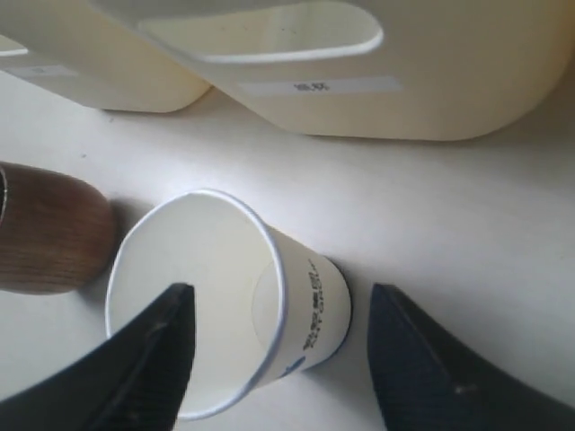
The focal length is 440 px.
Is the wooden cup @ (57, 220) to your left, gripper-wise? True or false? true
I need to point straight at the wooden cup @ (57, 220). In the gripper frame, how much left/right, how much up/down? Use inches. left 4.8in, down 1.0in
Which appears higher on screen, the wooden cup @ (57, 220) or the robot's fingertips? the wooden cup @ (57, 220)
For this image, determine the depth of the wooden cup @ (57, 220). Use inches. 9.6in
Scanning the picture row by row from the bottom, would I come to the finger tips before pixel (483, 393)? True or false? false
